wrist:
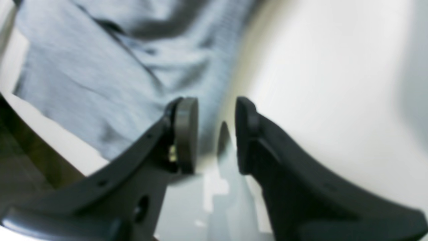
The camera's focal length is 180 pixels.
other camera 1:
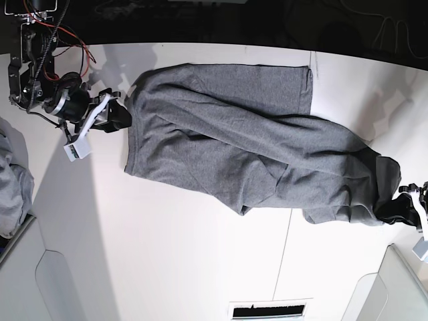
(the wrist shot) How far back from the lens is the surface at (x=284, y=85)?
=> approx. 13.7 centimeters
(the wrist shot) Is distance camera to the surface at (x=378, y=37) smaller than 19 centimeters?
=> yes
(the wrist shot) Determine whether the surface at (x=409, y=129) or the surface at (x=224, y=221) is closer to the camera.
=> the surface at (x=409, y=129)
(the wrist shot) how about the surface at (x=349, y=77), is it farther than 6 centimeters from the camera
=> yes
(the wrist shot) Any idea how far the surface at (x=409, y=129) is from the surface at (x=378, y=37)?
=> approx. 6.0 centimeters
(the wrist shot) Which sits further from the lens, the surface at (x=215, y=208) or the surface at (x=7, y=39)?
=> the surface at (x=7, y=39)
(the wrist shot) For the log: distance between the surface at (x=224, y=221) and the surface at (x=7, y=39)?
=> approx. 42.9 centimeters
